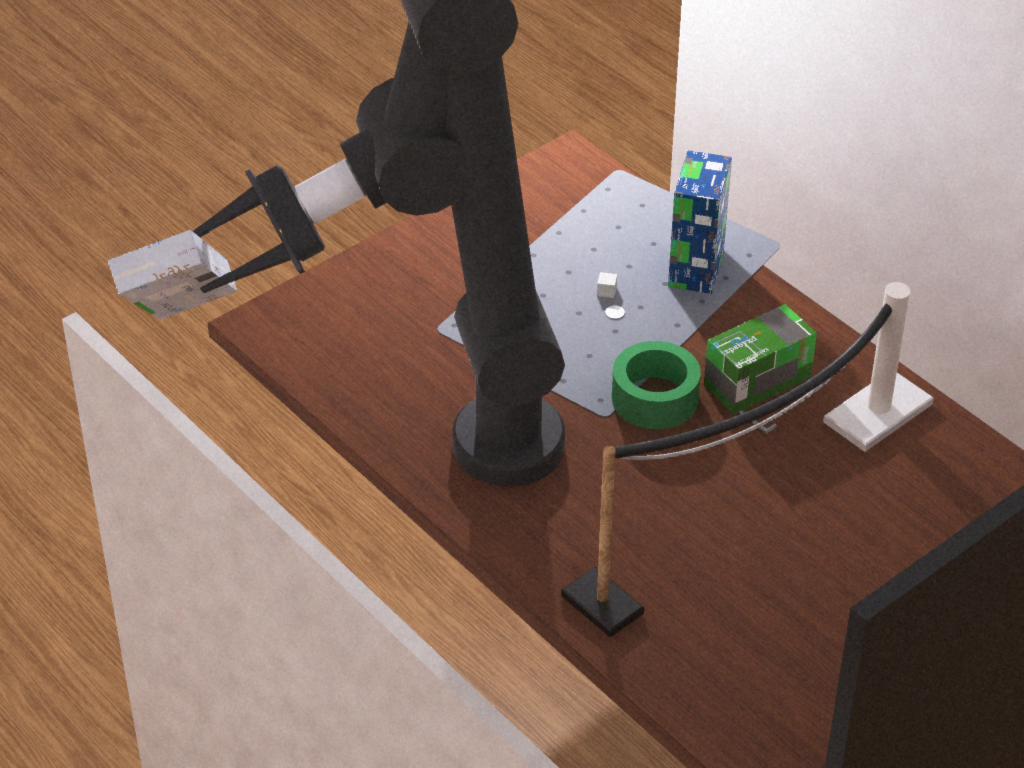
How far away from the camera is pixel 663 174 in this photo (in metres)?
4.556

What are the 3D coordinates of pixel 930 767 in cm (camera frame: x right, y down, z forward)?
(43.5, 39.8, 240.9)

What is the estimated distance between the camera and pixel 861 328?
10.961ft

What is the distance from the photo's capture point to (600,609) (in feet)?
8.630

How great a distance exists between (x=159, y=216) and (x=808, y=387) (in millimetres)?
2057

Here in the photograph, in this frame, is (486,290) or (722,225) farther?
(722,225)

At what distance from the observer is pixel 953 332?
3183 mm

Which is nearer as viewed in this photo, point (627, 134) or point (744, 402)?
point (744, 402)

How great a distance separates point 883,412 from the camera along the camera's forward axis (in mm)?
2857

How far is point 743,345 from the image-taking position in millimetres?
2853

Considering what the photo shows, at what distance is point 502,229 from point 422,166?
0.437 ft

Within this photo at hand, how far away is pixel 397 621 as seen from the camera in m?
2.489

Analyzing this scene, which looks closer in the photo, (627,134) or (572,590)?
(572,590)

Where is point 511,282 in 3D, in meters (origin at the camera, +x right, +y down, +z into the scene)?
(-0.001, -0.114, 2.595)

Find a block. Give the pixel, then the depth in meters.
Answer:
(607,285), 3.017 meters

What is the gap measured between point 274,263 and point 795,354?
719 millimetres

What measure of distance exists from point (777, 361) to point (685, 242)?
0.739ft

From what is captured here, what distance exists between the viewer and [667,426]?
285.6 cm
